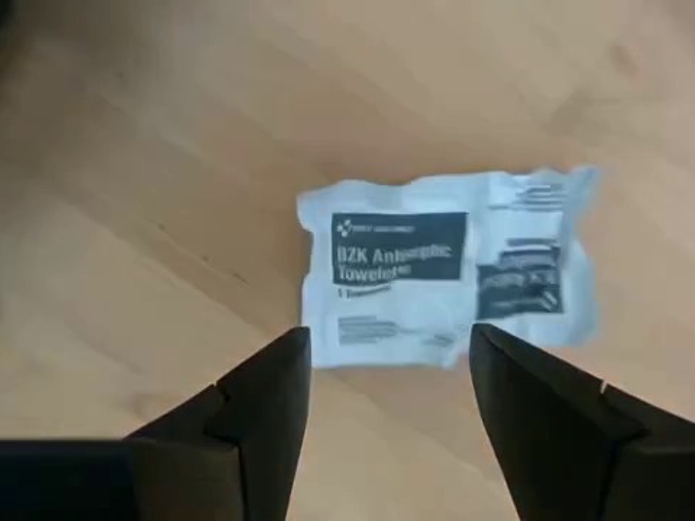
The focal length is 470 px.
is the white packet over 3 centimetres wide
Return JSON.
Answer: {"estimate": true}
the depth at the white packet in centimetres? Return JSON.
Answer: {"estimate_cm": 13.1}
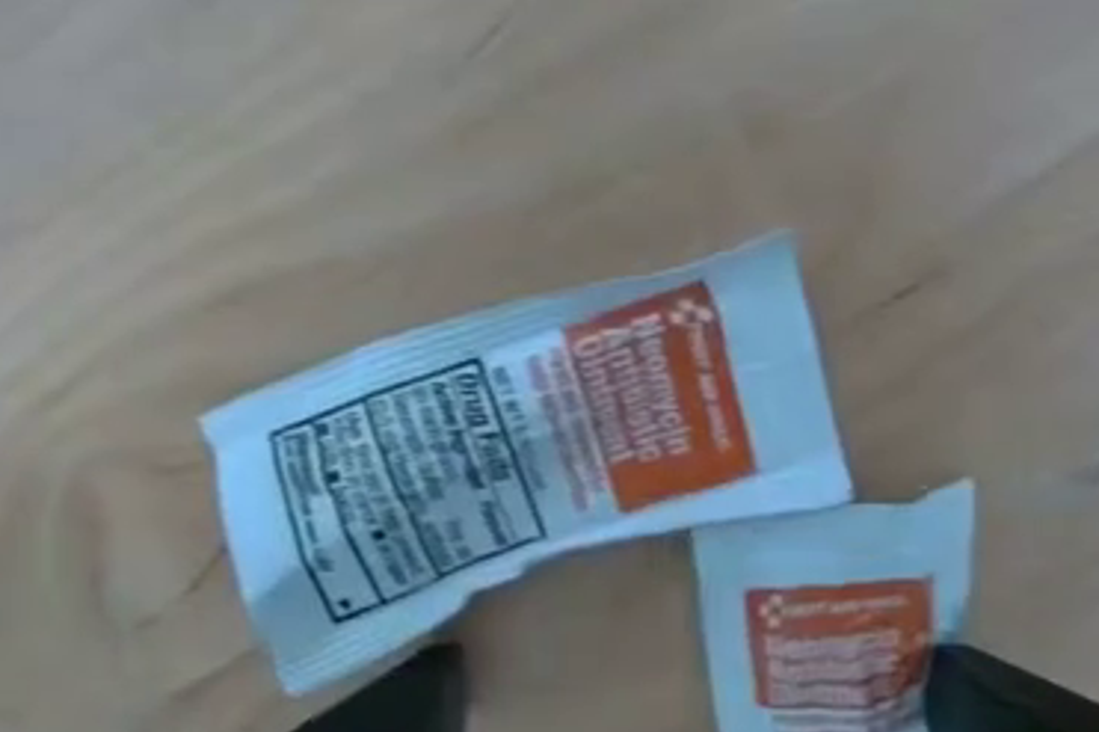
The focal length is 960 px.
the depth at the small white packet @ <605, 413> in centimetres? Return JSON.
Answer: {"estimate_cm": 9.5}
